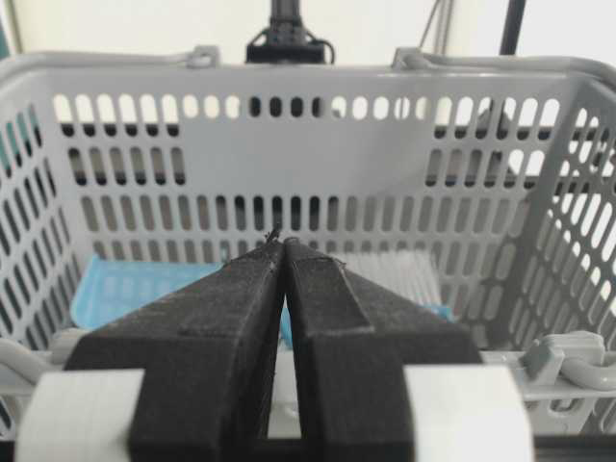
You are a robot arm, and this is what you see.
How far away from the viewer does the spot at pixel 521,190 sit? Depth: 0.529 m.
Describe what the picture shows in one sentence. A gripper with dark fingers points into a slotted basket that holds some light blue items and a whitish ribbed item.
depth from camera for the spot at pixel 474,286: 0.572 m, roughly.
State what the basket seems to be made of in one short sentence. The basket seems to be made of plastic.
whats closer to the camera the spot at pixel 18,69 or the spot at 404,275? Pretty sure it's the spot at pixel 18,69.
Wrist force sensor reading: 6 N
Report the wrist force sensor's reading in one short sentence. The wrist force sensor reads 6 N.
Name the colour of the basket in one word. Grey
